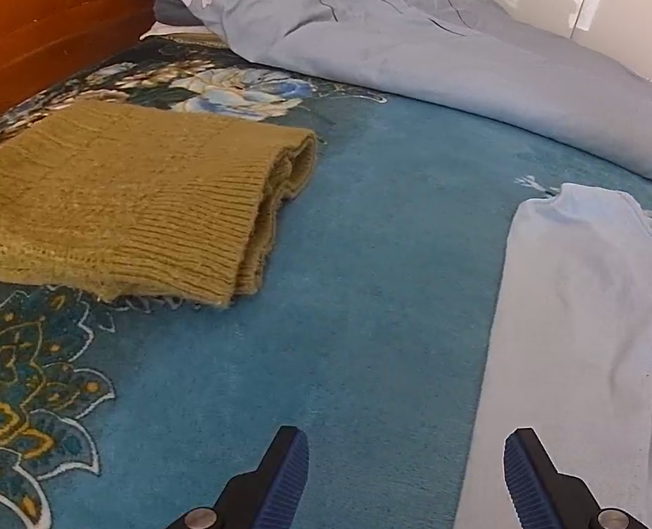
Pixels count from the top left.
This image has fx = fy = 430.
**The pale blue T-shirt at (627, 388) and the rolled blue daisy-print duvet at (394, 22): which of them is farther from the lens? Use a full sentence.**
Checking the pale blue T-shirt at (627, 388) against the rolled blue daisy-print duvet at (394, 22), the farther from the camera turns out to be the rolled blue daisy-print duvet.

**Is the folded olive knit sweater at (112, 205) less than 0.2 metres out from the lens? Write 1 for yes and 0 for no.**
0

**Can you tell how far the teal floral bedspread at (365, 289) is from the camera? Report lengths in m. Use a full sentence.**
The teal floral bedspread at (365, 289) lies at roughly 0.267 metres from the camera.

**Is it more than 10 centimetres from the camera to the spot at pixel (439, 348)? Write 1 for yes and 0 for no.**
1

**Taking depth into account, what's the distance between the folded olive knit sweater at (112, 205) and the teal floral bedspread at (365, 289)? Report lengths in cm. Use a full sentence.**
A string stretched from the folded olive knit sweater at (112, 205) to the teal floral bedspread at (365, 289) would measure 16.9 centimetres.

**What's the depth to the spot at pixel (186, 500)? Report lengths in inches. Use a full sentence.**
The spot at pixel (186, 500) is at a depth of 6.2 inches.

